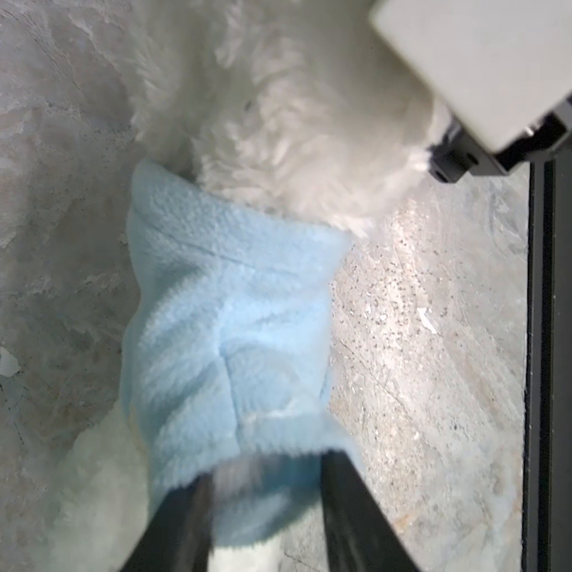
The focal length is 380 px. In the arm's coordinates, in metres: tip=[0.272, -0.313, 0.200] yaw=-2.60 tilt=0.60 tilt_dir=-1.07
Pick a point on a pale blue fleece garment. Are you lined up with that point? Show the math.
Pale blue fleece garment: pixel (232, 308)
Where the gripper would land if lowered straight down: (256, 355)
Gap right in the picture ~ -0.008 m
Gap up in the picture ~ 0.036 m
Picture right, in the arm's axes = (cos(yaw), sin(yaw)) = (cos(-2.60), sin(-2.60)) = (-0.857, -0.516)
Picture up, in the arm's axes = (-sin(yaw), cos(yaw)) = (0.516, -0.857)
Move = gap right * picture right + gap up * picture up = -0.008 * (-0.857, -0.516) + 0.036 * (0.516, -0.857) = (0.025, -0.027) m
Goal = tip + move = (0.272, -0.313) + (0.025, -0.027) = (0.297, -0.340) m
Length of the move = sqrt(0.025**2 + (-0.027)**2) = 0.037 m
Lined up (within 0.02 m)? 0.037 >= 0.02, so no
